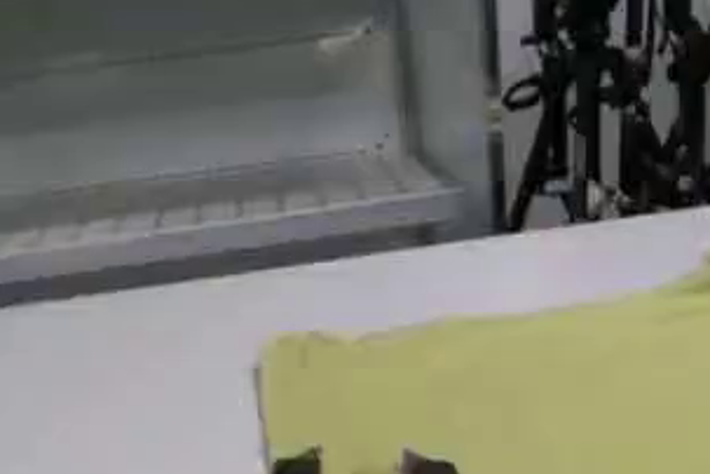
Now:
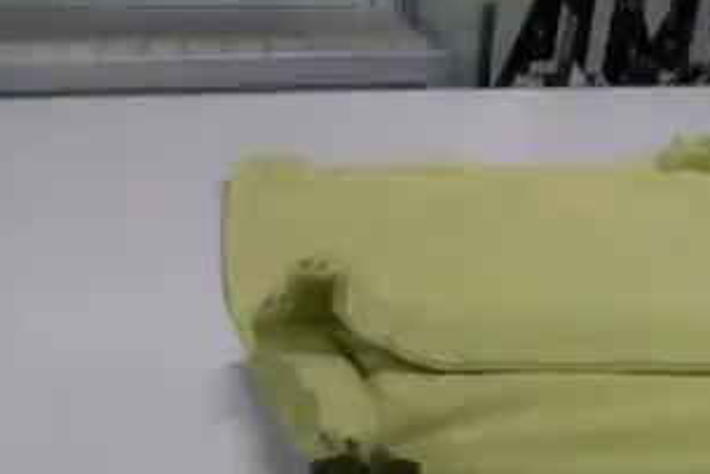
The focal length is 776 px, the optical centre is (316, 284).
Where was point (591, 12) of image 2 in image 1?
[598, 130]
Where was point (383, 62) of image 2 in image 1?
[397, 205]
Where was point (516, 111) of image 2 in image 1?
[542, 252]
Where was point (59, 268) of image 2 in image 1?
out of view
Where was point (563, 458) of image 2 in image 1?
out of view
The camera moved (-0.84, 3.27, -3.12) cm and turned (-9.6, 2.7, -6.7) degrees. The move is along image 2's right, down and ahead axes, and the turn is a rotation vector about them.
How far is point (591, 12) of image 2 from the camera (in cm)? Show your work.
Same point in image 1: (598, 130)
Lens distortion: small
Corrected for the turn = (598, 130) rotated by (9.6, -2.7, 6.7) degrees = (593, 27)
Disparity in y = 27 - 12 = 15 px
Pixels from centre = 27 - 284 = -257 px
Depth = (focal length × move down - pixels from centre × move ahead) / disparity = (776 × 3.27 - (-257) × (-3.12)) / 15 = (2537.52 - 801.84) / 15 = 1735.68 / 15 = 115.7 cm
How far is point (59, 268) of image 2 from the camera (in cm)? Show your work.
Same point in image 1: out of view, so can't triangulate
Depth by eye ≈ 36.6 cm
